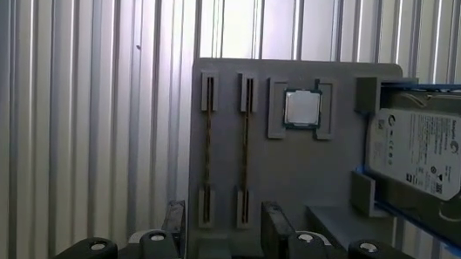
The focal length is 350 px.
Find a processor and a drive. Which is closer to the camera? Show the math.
Processor: at (302, 108), depth: about 32.0 cm
Drive: at (416, 153), depth: about 25.6 cm
Depths: 25.6 < 32.0
Closer to the camera: drive
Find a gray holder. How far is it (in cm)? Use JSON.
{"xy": [303, 180], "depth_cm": 33.6}
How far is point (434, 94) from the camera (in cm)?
24.1
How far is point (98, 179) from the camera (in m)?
0.338
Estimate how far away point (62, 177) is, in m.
0.338
